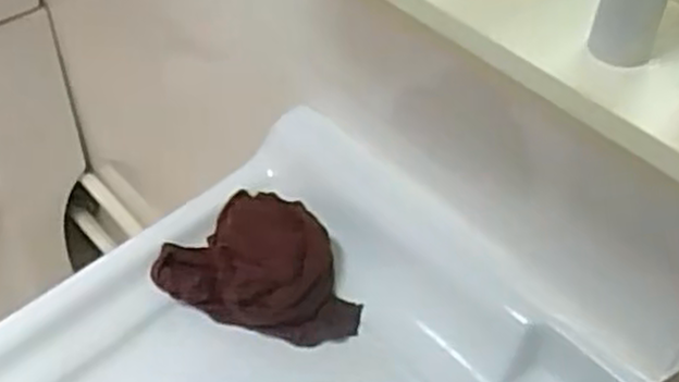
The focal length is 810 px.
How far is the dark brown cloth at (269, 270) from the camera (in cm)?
62.2
